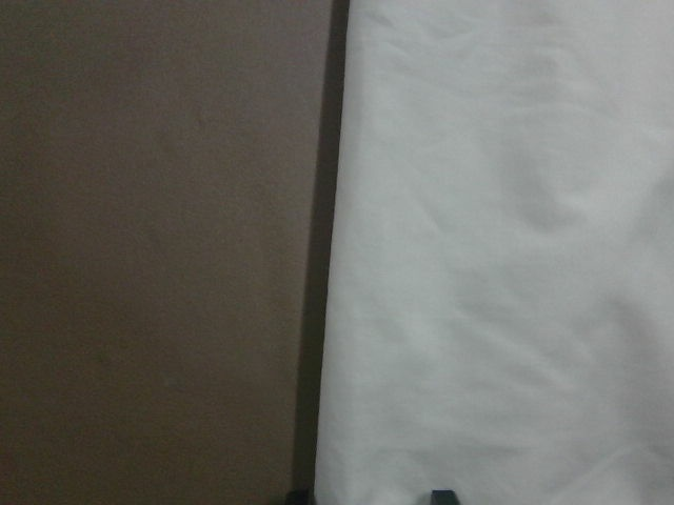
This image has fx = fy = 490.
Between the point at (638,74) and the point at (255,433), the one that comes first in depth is the point at (255,433).
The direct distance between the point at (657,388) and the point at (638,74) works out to 119 mm.
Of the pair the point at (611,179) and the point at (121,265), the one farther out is the point at (611,179).
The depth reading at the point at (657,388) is 161 mm.
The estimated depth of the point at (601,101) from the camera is 181 mm.
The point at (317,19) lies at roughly 167 mm from the camera.
